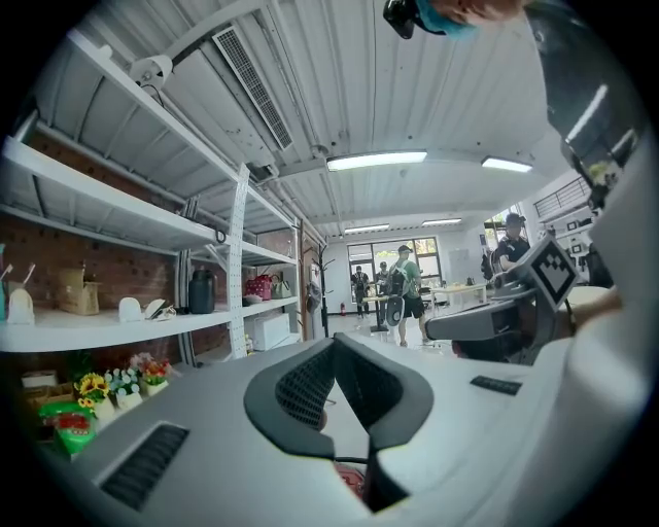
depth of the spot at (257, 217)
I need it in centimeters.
144.3cm

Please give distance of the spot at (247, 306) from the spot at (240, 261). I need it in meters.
0.351m

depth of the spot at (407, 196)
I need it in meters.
3.078m

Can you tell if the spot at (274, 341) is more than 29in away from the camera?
Yes

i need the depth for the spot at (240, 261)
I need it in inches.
33.8in

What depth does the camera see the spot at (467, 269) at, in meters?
4.490m

